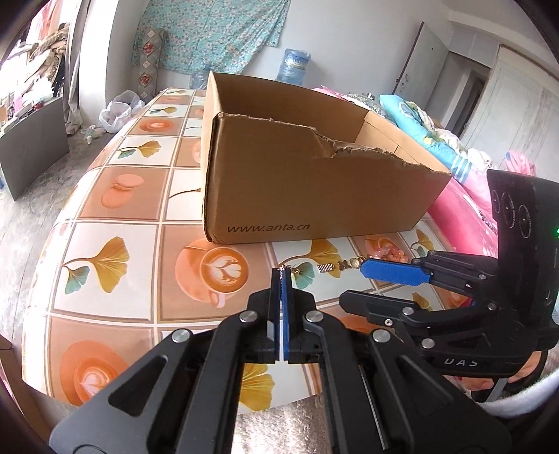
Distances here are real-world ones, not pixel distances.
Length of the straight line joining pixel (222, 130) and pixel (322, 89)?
98 cm
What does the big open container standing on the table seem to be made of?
Brown cardboard
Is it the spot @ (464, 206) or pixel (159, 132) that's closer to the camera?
pixel (159, 132)
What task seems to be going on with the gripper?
The gripper seems to be reaching for the small jewellery-like items on the table, perhaps to pick them up.
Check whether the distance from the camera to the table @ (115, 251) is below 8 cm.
no
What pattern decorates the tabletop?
It has square tiles printed with orange cups and yellow, fan-shaped leaves.
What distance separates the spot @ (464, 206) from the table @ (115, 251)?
65 cm
